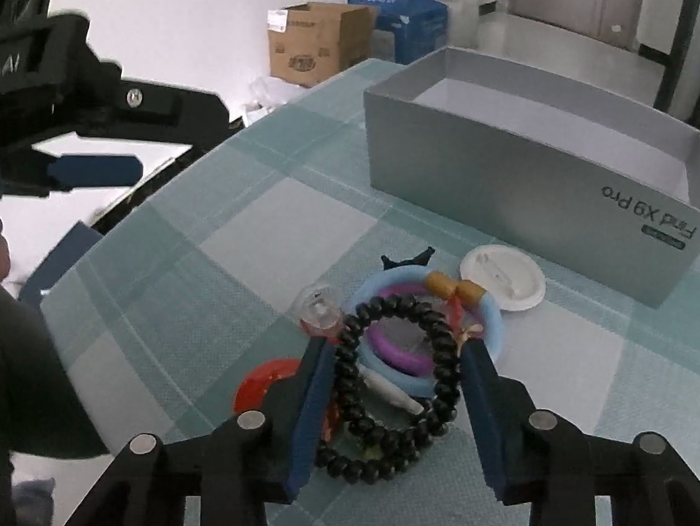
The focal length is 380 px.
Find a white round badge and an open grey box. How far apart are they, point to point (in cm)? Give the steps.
White round badge: at (505, 281), depth ≈ 17.6 cm
Open grey box: at (512, 168), depth ≈ 16.3 cm
Gap in the image plane ≈ 5.2 cm
Depth gap = 17.6 - 16.3 = 1.3 cm
Straight-line distance = √(gap in the image plane² + depth gap²) = √(5.2² + 1.3²) = 5.4 cm
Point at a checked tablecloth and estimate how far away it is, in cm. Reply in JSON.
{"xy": [267, 229], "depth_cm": 20.4}
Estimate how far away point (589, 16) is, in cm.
178.7
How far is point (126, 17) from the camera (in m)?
0.59
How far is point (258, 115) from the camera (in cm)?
92.2
